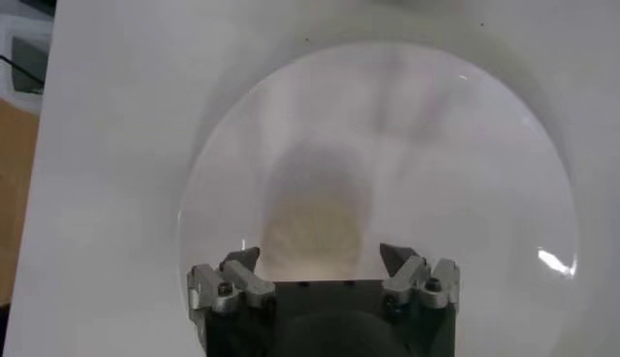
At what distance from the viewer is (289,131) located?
256mm

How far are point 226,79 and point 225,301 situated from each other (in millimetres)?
190

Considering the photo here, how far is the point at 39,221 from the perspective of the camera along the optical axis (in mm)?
261

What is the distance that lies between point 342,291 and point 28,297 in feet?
0.90

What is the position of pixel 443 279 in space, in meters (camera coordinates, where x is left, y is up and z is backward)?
(-0.066, -0.048, -0.160)

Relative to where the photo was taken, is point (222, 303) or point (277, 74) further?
point (277, 74)

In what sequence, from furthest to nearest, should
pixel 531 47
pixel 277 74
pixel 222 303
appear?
pixel 531 47 > pixel 277 74 > pixel 222 303

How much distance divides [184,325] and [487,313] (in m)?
0.26

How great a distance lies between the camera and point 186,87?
0.27 m

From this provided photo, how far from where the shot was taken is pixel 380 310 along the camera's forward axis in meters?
0.14

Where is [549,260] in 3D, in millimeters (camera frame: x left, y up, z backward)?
(-205, -65, -272)

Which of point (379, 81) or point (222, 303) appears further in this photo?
point (379, 81)

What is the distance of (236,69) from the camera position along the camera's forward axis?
0.873 feet

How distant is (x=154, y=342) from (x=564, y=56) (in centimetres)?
43.2

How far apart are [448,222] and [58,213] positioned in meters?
0.33

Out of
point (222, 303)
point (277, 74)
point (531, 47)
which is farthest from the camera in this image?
point (531, 47)

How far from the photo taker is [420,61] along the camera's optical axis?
0.822 ft

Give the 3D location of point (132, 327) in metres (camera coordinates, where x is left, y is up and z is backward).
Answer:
(0.151, -0.120, -0.265)

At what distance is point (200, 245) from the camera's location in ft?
0.82

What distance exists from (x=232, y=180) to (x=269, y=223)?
0.05 meters

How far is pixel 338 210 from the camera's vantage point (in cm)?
26.7

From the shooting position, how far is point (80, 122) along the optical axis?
10.31 inches

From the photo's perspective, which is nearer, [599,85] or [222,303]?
[222,303]
